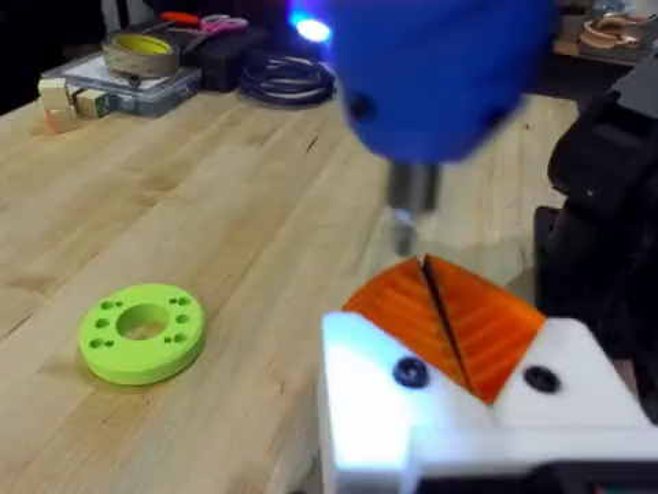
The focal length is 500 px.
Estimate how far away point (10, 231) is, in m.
0.48
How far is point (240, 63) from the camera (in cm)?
79.1
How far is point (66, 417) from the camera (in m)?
0.32
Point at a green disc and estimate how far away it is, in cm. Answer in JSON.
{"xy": [140, 330], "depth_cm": 38.1}
